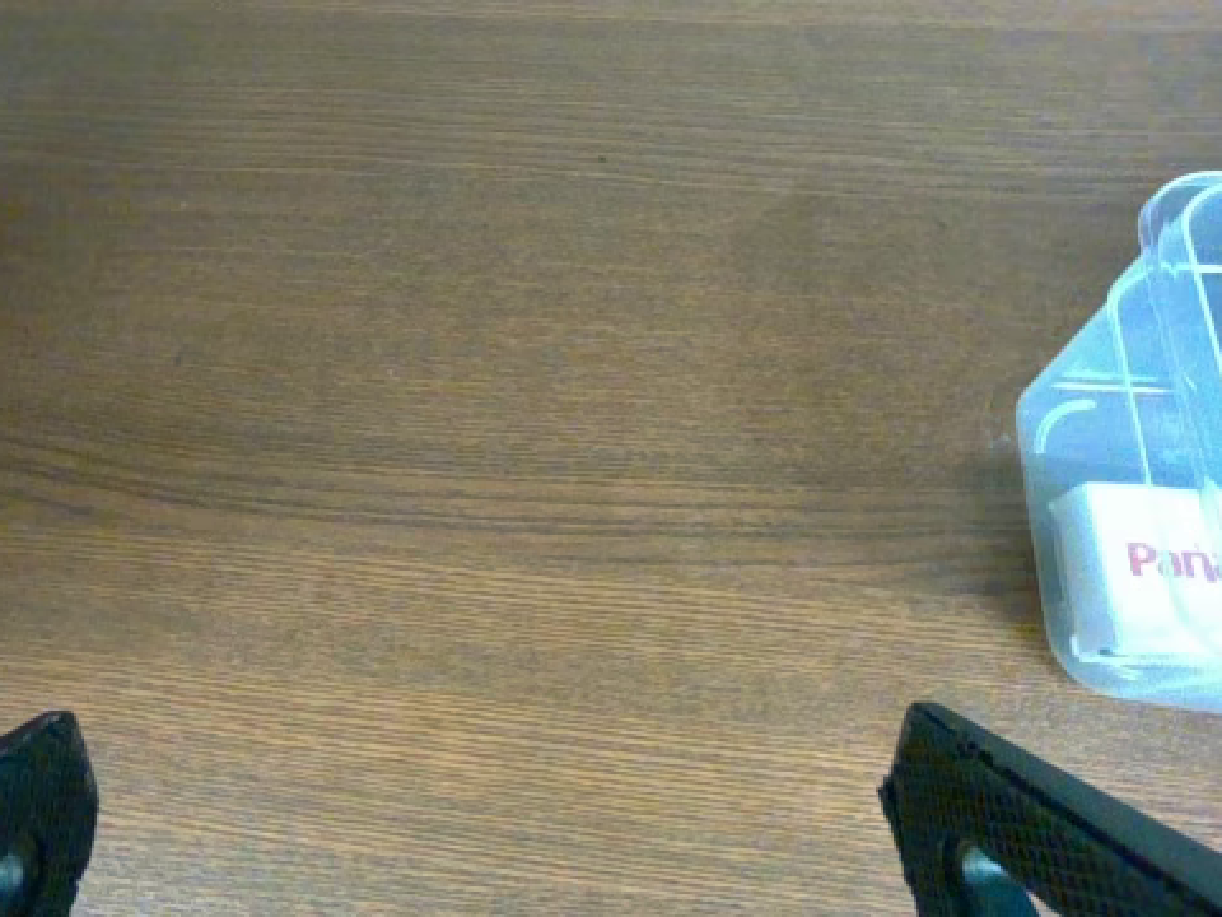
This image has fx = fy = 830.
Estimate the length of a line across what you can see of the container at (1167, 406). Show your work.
Real size ≈ 15.7 cm
Edge pixels: (1164, 189), (1164, 701)
Apparent size = 701 − 189 = 512 px
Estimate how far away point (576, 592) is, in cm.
29.2
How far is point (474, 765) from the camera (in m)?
0.270
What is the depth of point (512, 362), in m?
0.333
